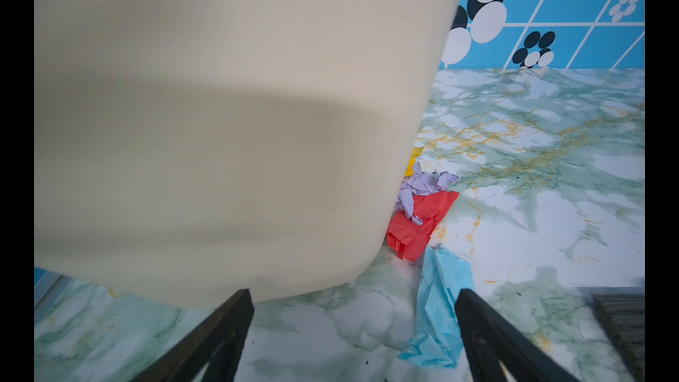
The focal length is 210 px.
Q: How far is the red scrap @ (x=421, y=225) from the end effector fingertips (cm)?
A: 11.8
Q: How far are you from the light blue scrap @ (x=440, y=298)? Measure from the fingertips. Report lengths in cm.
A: 9.0
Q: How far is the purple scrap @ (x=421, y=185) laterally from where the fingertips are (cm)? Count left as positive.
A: -7.0
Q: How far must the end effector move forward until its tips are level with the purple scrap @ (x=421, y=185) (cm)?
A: 12.5
